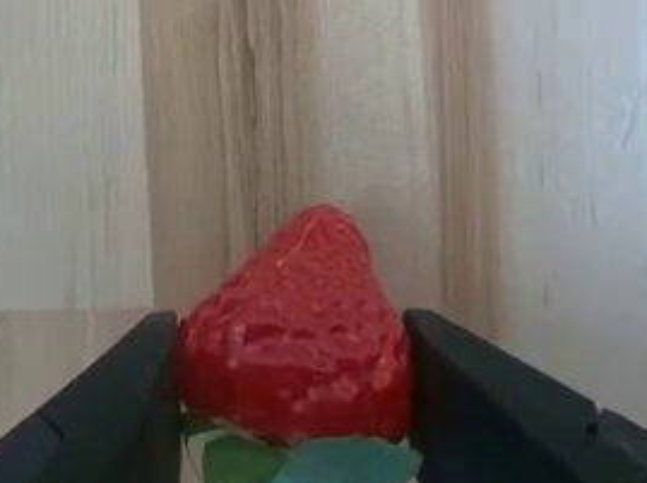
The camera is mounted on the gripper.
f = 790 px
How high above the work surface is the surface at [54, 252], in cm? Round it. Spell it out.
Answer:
zero centimetres
